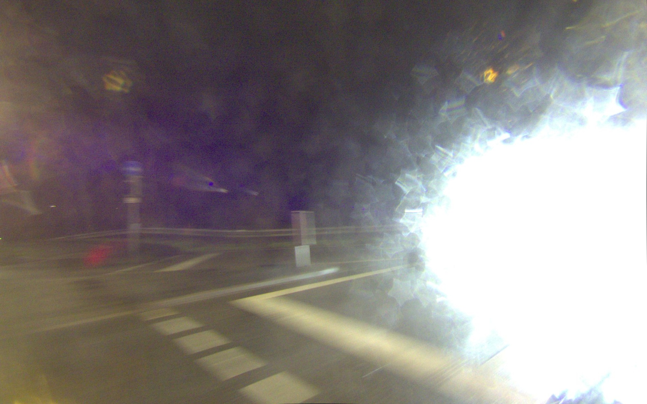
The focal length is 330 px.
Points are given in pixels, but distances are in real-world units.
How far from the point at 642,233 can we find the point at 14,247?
1189 inches

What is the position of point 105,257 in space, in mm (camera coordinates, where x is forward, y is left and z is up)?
(13250, 8476, -2264)

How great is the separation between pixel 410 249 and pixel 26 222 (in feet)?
145

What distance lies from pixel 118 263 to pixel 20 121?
70.4 feet

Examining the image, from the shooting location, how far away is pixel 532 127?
78.6 metres

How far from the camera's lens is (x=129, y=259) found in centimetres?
1171

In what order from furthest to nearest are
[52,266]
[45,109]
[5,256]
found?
1. [45,109]
2. [5,256]
3. [52,266]

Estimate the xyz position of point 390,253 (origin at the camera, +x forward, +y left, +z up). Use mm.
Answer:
(10060, -2142, -1608)

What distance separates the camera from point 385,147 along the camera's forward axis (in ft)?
123

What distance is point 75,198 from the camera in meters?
29.0

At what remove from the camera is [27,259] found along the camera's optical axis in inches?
523

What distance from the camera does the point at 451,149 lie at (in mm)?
33192

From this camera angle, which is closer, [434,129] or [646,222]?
[646,222]

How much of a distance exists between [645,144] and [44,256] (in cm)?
7216

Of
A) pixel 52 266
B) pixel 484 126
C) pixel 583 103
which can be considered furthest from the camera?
pixel 484 126

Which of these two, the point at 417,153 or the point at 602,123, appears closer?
the point at 417,153

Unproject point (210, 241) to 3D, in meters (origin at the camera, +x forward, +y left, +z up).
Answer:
(15.06, 4.90, -1.90)

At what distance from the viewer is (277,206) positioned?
23.9m

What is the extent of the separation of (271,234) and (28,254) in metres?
10.5

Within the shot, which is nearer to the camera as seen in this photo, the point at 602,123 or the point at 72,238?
the point at 72,238

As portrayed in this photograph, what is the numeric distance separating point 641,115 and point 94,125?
222 ft

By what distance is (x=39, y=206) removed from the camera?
32.0 metres

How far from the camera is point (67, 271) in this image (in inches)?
349
